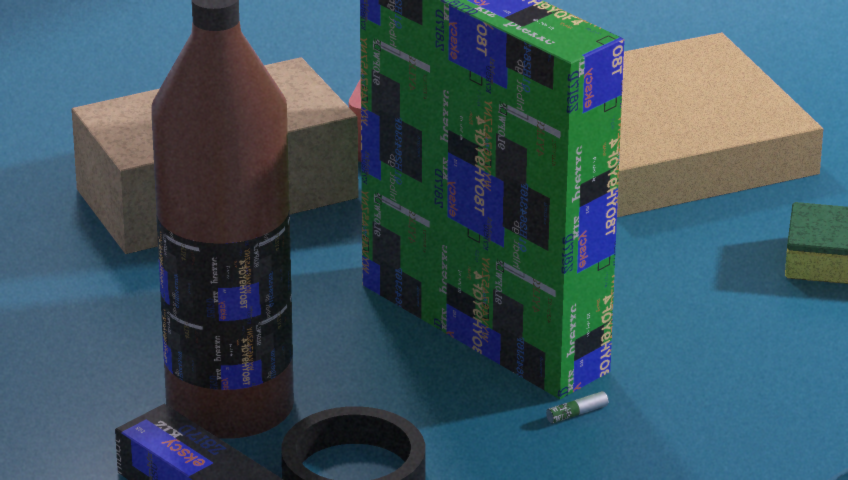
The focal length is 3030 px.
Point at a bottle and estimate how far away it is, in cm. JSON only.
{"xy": [224, 231], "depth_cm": 196.6}
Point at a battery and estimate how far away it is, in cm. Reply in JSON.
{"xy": [577, 407], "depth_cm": 206.9}
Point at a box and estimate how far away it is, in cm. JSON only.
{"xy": [706, 126], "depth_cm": 233.3}
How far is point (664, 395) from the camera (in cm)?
209.7
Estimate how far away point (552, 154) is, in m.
2.000
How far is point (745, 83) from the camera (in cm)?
239.2
